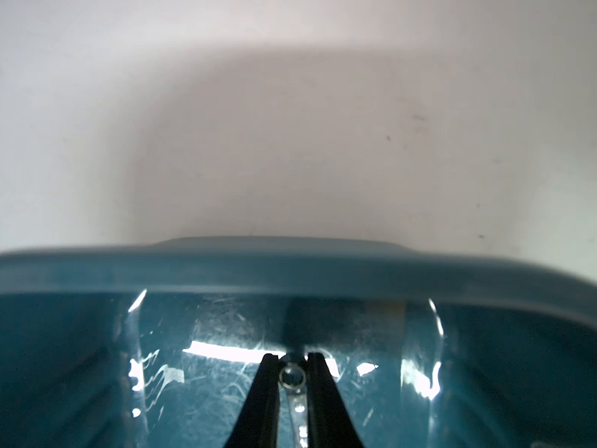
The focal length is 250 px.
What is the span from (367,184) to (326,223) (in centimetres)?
2.1

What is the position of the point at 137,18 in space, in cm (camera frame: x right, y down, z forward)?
(-5.8, -6.9, 8.7)

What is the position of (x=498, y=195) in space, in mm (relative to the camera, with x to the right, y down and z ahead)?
(75, -10, 98)

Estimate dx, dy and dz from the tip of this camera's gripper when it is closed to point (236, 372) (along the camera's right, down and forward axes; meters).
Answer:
(-0.023, 0.009, 0.012)

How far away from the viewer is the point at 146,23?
0.287 feet

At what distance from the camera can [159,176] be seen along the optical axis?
97mm

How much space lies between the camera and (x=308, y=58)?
9.0 cm

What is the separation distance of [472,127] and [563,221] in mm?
50

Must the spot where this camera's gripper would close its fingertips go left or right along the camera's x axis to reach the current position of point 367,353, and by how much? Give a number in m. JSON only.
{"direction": "right", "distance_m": 0.032}

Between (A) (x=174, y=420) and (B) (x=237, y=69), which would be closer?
(B) (x=237, y=69)

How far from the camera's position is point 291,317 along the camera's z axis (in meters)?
0.103

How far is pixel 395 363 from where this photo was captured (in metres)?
0.108

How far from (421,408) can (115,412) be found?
0.433 feet

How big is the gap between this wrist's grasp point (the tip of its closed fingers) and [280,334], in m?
0.013

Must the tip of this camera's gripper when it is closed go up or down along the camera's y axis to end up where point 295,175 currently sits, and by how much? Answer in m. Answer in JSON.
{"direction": "up", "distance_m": 0.068}

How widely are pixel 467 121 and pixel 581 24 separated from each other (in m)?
0.046

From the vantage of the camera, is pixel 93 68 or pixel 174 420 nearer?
pixel 93 68

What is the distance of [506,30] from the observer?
0.295 ft

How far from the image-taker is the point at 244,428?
0.060 metres

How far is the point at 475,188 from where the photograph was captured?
0.098 m

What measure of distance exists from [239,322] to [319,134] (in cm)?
7.7

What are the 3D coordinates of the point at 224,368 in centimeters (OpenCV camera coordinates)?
(-3.2, 5.8, 10.7)

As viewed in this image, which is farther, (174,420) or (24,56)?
(174,420)

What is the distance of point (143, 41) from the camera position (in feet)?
0.290
